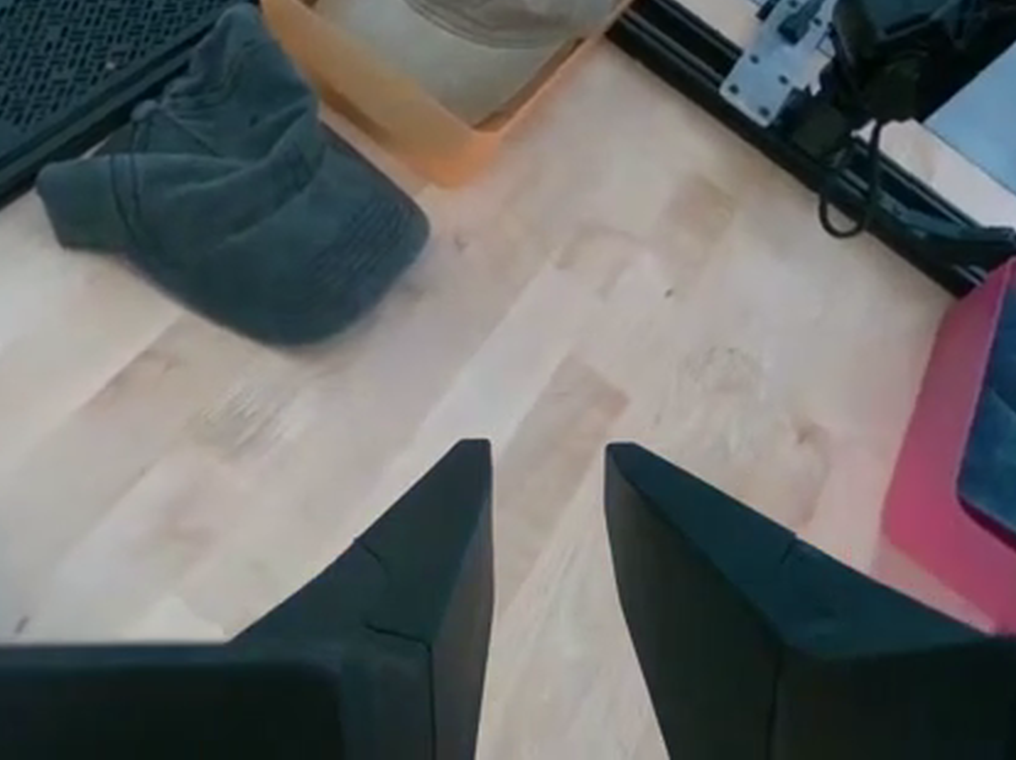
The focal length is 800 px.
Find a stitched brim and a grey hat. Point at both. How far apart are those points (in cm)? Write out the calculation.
Stitched brim: pixel (303, 270), depth ≈ 43.2 cm
Grey hat: pixel (231, 199), depth ≈ 42.3 cm
Difference in the image plane ≈ 5.2 cm
Depth difference = 43.2 - 42.3 = 0.9 cm
Straight-line distance = sqrt(difference in the image plane^2 + depth difference^2) = sqrt(5.2^2 + 0.9^2) = 5.3 cm
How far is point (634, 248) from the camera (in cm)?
56.4
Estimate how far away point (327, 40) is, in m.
0.488
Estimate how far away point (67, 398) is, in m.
0.397
